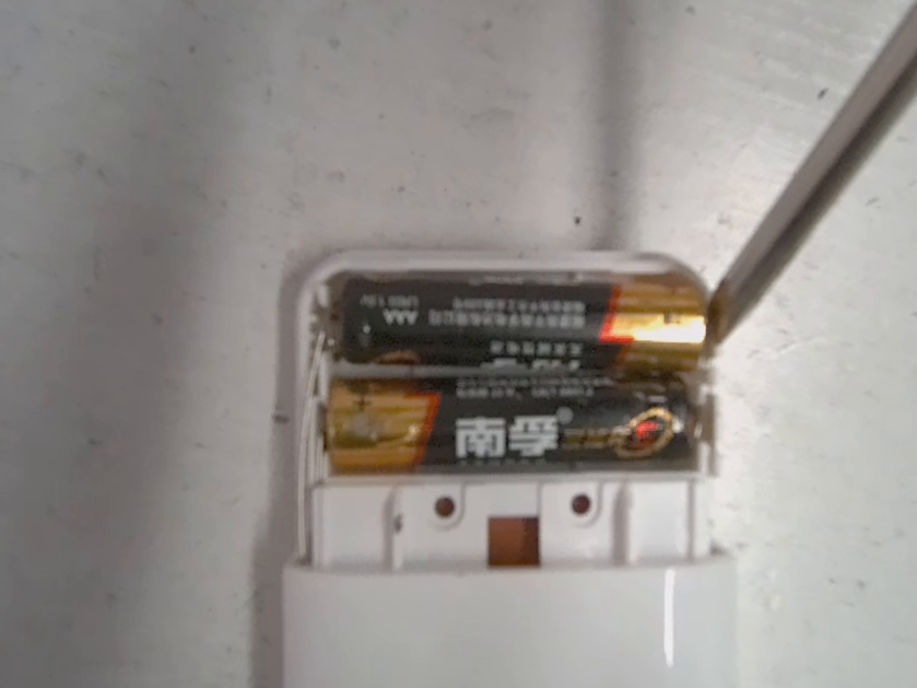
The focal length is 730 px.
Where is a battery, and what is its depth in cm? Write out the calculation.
Position in the image: (404, 423)
Edge pixels: (325, 425), (694, 418)
Size in pixels = √((694 − 325)² + (425 − 418)²) = 369 px
Physical size ≈ 4.2 cm
Depth = focal length × physical size / size in pixels = 730 × 4.2 / 369 = 8.3 cm
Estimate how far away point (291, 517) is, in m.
0.10
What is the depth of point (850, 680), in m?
0.11
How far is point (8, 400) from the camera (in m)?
0.10
